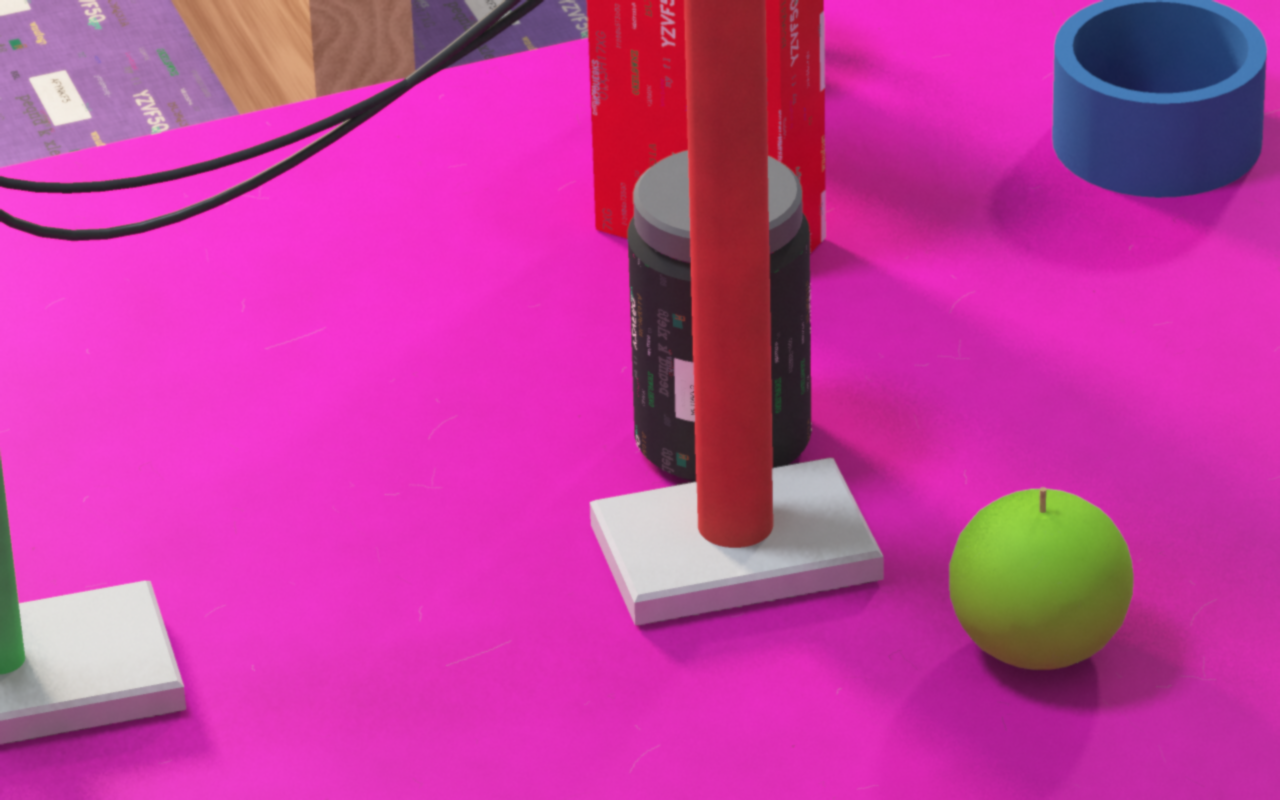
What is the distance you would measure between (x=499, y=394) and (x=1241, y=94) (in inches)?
13.89

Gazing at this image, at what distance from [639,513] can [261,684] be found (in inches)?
6.62

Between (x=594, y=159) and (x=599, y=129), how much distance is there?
0.053 ft

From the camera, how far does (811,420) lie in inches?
83.00

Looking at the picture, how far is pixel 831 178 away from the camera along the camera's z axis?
2.27 metres

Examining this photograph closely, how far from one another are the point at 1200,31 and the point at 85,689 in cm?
62.2

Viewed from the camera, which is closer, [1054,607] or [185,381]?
[1054,607]

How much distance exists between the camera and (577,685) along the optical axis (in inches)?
78.40

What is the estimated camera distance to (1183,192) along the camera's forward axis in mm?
2255

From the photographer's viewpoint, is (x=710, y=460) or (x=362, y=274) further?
(x=362, y=274)

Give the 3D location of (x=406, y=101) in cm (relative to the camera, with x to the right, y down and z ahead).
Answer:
(-10.4, -13.3, 233.6)

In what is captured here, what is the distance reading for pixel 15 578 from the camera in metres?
1.97

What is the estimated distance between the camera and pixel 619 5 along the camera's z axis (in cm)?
217.2

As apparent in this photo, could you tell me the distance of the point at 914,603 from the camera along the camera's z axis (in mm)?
2027

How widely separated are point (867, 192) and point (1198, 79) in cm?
16.4

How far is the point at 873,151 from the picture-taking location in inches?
90.24

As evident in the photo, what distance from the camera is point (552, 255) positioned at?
2232 mm

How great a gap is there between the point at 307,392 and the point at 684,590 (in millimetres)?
221

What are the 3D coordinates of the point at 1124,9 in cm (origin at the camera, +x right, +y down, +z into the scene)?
(21.3, -17.1, 229.6)

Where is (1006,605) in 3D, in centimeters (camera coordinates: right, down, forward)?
(13.7, 7.7, 195.5)
